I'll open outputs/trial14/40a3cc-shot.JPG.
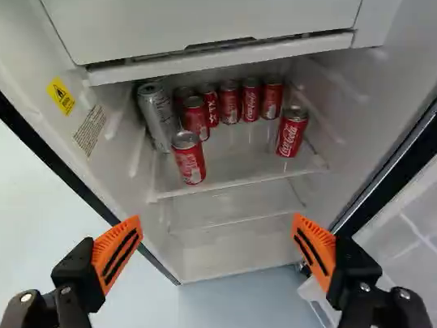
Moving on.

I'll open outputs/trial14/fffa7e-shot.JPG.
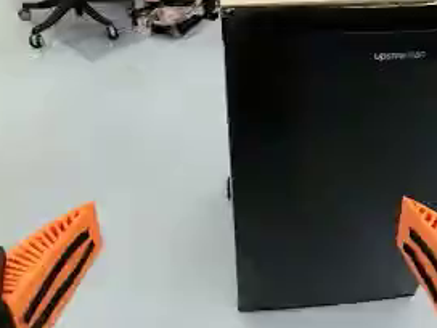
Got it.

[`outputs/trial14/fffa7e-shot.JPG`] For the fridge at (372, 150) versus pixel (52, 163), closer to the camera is the fridge at (372, 150).
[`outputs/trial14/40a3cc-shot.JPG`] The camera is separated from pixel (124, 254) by 0.147 metres.
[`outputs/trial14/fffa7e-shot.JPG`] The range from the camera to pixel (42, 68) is 1.927 metres.
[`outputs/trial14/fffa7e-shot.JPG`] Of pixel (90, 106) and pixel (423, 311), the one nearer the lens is pixel (423, 311).
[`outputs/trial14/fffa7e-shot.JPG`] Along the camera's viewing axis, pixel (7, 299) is 0.127 metres out.
